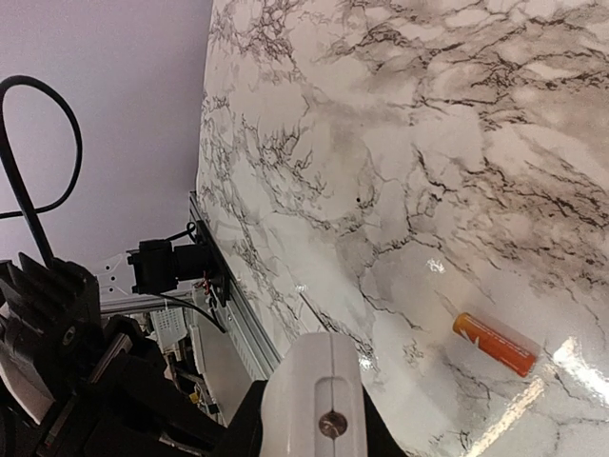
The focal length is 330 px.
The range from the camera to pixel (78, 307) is 8.3 centimeters.
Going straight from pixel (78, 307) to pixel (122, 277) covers 42.9 centimeters.
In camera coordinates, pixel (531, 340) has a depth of 10.7 centimeters.
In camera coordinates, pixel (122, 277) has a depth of 45.6 centimeters.
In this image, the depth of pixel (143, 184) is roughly 64.4 centimeters.
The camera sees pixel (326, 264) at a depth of 24.5 centimeters.
